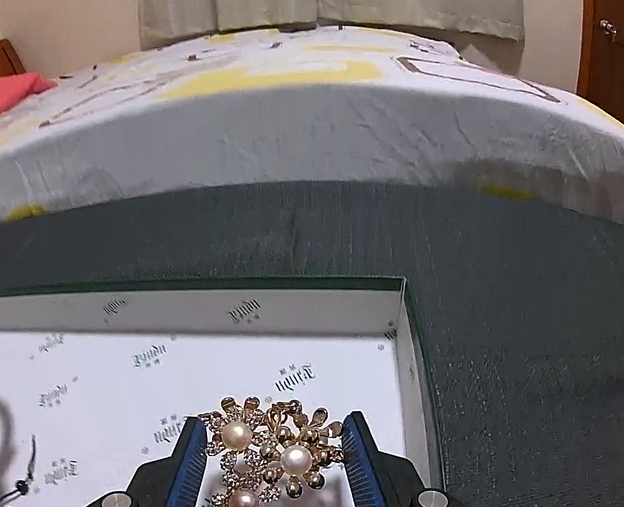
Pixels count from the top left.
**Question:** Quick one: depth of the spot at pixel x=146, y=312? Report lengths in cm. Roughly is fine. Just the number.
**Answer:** 19

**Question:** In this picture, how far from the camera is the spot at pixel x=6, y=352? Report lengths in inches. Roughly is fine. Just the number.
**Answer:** 7

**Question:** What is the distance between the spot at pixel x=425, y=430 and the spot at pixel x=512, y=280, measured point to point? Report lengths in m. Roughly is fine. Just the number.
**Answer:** 0.16

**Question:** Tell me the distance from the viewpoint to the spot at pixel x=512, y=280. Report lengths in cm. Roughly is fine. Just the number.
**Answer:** 24

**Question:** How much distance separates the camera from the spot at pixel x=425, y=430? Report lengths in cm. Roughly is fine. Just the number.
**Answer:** 12

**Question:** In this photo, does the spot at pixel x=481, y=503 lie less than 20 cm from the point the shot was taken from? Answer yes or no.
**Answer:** yes

